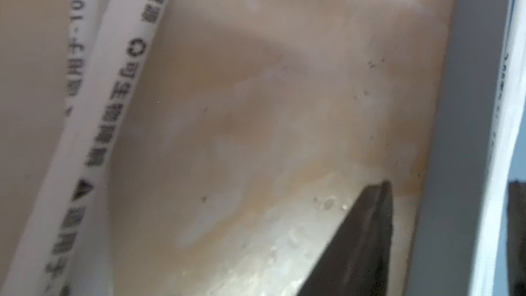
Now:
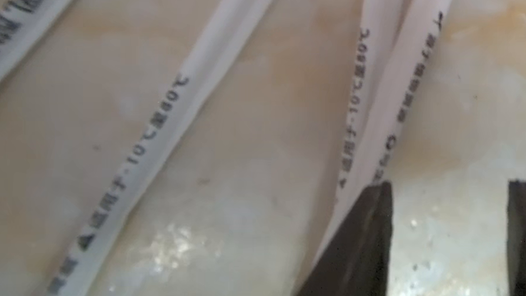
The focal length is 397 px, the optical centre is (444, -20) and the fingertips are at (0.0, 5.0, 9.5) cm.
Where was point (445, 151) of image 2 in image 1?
[233, 60]
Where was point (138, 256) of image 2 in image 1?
out of view
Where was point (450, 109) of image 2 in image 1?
[233, 11]
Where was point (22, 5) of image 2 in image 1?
out of view
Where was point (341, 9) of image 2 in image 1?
out of view
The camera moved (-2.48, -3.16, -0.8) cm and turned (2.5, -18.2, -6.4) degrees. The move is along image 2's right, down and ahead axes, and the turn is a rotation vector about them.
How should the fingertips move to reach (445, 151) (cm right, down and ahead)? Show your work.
Same point in image 1: (233, 60)
Lens distortion: small
With the camera's turn undone = (233, 60) rotated by (-2.5, 18.2, 6.4) degrees = (367, 54)
Disparity in y = 54 - 151 = -97 px
Pixels from centre = 54 - (-20) = 74 px
Depth = (focal length * move down - pixels from centre * move ahead) / disparity = (397 * (-3.16) - 74 * (-0.8)) / (-97) = (-1254.52 - (-59.2)) / (-97) = -1195.32 / (-97) = 12.3 cm
Right of the camera ~ 0.0 cm
Down from the camera ~ 5.0 cm
Offset = (right, down, depth) - fingertips = (0.0, 5.0, 12.3) - (0.0, 5.0, 9.5) = (0.0, 0.0, 2.8) cm
Between the fingers? no
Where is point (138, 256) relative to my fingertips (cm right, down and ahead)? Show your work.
Same point in image 1: out of view, so can't triangulate
Depth ~ 10.8 cm
Right of the camera ~ -8.4 cm
Down from the camera ~ 7.1 cm
Offset = (right, down, depth) - fingertips = (-8.4, 7.1, 10.8) - (0.0, 5.0, 9.5) = (-8.4, 2.1, 1.3) cm
Between the fingers? no
